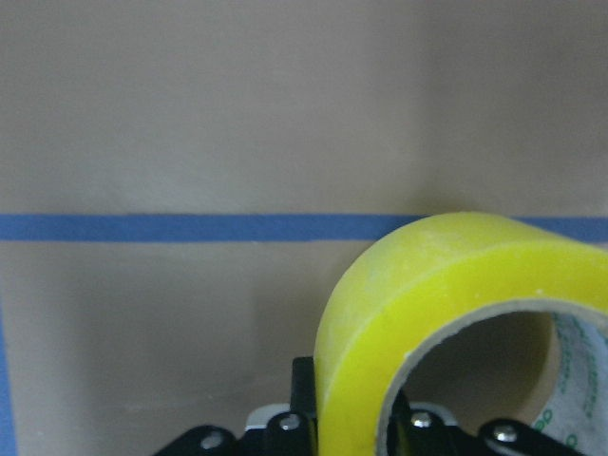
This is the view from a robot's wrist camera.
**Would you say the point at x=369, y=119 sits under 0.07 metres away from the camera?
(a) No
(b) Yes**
(a)

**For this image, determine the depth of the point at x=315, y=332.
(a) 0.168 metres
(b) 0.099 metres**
(a)

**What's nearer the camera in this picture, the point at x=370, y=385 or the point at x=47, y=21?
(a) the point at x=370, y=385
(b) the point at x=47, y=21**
(a)

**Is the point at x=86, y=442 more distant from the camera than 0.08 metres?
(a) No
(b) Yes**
(b)

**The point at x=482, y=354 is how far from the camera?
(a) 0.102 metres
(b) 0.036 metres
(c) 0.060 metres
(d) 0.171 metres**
(d)

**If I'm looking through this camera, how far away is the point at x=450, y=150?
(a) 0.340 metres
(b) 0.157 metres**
(b)

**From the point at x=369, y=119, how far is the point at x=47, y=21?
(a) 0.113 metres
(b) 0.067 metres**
(a)

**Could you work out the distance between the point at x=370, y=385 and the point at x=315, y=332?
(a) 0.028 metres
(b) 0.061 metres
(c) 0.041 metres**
(b)

